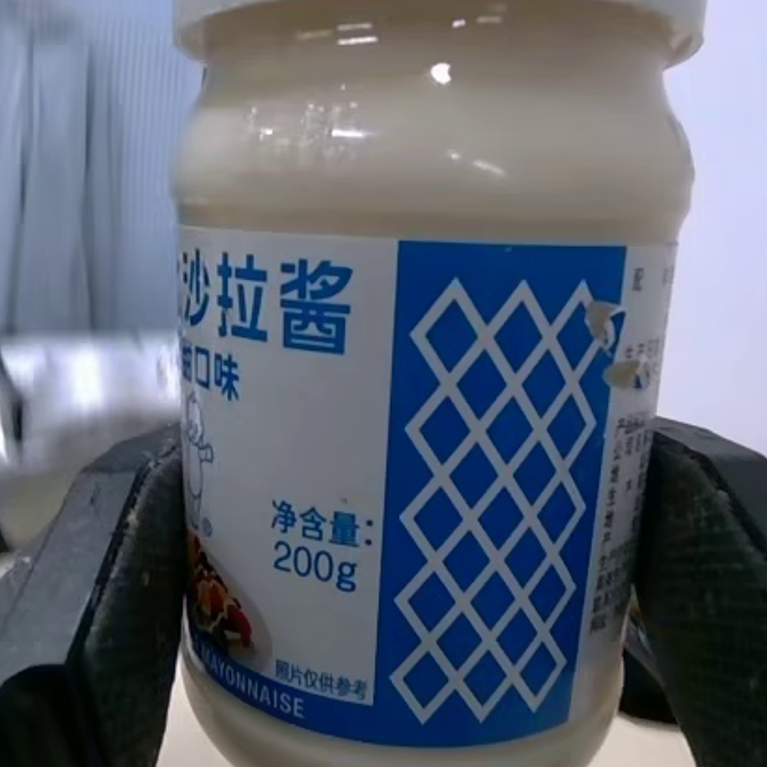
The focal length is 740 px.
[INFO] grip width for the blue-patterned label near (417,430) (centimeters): 4.7
